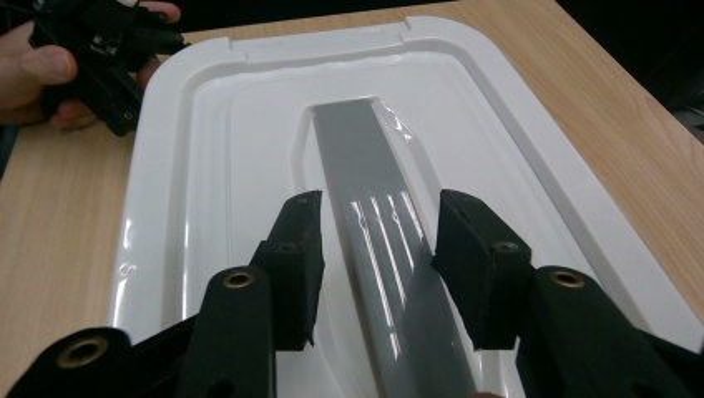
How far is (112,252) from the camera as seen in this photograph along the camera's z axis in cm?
25.7

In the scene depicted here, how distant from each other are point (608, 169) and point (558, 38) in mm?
192

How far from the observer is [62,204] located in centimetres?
27.7

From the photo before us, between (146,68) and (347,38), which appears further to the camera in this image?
(146,68)

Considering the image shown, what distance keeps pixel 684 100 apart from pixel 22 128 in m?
1.48

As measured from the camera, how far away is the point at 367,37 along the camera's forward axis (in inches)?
7.38

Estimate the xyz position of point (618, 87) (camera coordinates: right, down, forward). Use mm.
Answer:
(276, -115, 369)

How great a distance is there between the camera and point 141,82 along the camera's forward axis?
0.30 meters

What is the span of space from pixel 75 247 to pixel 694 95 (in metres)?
1.45

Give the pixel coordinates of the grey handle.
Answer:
[377,231]

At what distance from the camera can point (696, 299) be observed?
0.810 feet

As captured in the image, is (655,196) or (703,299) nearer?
(703,299)

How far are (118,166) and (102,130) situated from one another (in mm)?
50

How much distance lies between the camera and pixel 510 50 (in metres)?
0.40

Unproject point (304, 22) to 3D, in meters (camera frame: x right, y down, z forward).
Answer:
(-0.054, -0.206, 0.420)

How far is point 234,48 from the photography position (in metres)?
0.18

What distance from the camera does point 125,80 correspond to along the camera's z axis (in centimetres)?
26.0
